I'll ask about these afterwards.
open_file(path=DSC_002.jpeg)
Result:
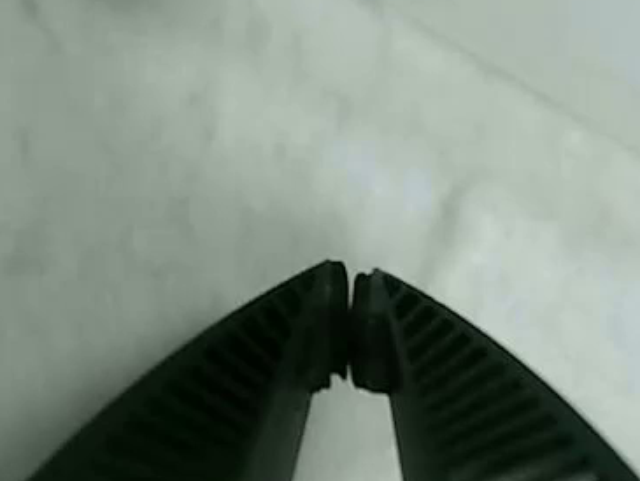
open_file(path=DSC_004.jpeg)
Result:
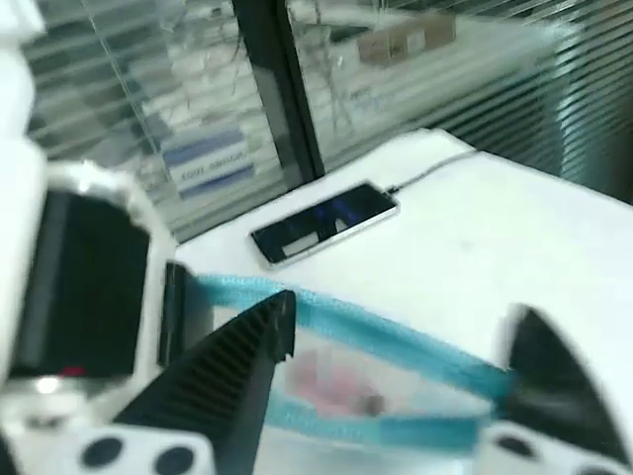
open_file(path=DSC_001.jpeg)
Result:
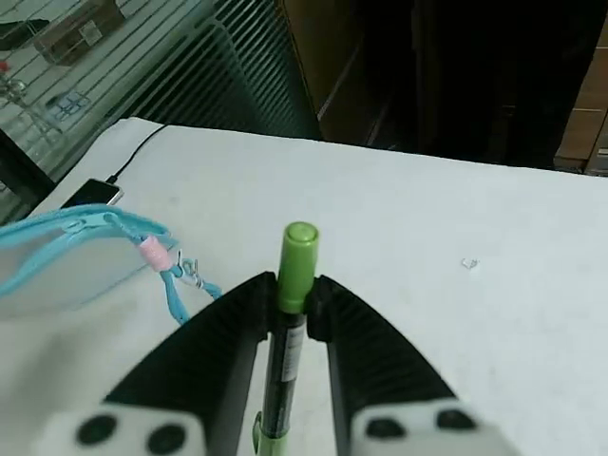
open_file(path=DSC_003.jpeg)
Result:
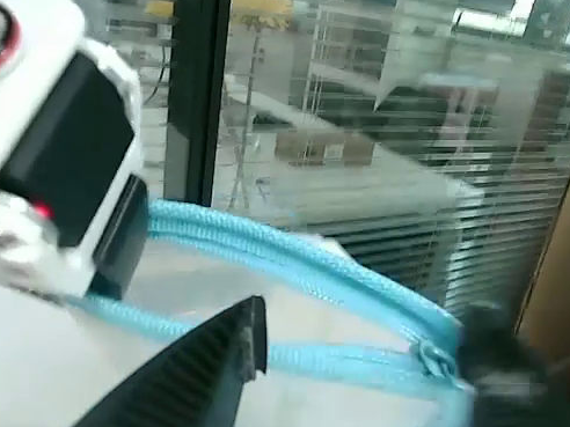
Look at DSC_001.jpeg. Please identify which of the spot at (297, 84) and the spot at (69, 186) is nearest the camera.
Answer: the spot at (69, 186)
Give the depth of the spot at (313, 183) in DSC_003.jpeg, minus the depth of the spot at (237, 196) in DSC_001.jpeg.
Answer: 13.9 cm
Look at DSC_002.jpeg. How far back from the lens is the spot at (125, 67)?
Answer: 15.7 cm
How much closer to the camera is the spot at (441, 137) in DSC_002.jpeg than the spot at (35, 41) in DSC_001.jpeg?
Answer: 48.0 cm
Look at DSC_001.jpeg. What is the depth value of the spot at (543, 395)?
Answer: 35.8 cm
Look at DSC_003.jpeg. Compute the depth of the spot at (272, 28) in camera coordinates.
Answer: 60.0 cm
